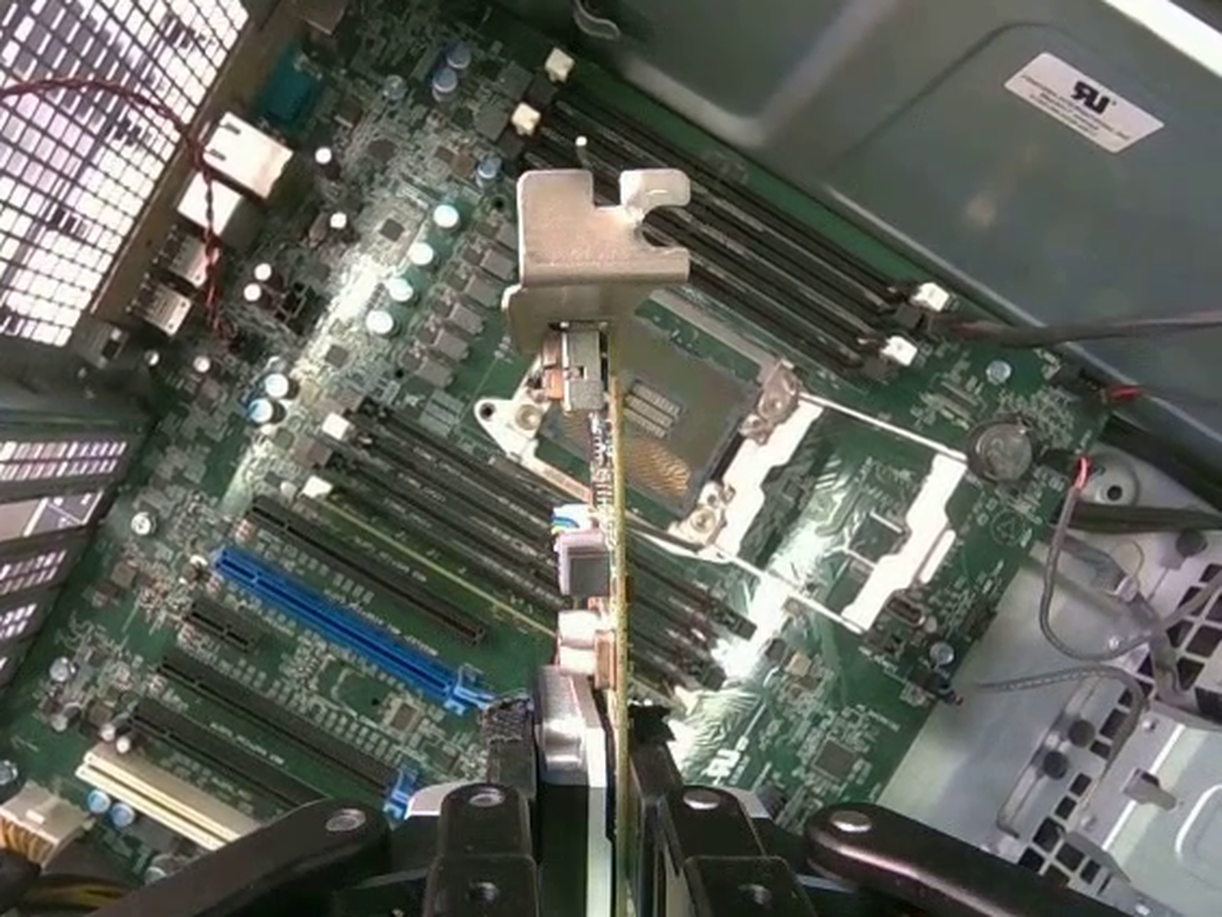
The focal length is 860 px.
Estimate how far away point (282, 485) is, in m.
0.289
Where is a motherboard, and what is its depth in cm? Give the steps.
Position in the image: (301, 608)
Endpoints: (153, 352), (907, 749)
Apparent size = √((907 - 153)² + (749 - 352)²) = 852 px
True size ≈ 29.7 cm
Depth = focal length × true size / apparent size = 860 × 29.7 / 852 = 30.0 cm
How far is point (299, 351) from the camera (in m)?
0.288
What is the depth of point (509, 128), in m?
0.273
